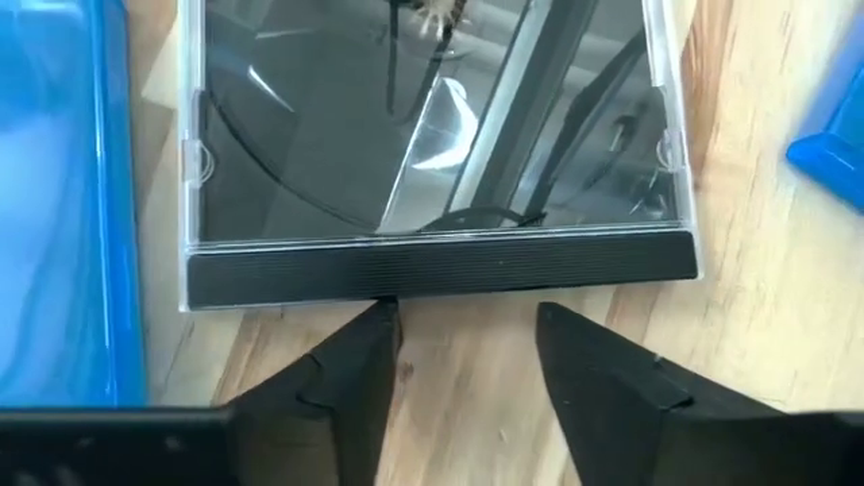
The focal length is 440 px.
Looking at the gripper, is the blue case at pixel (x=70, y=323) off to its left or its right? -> left
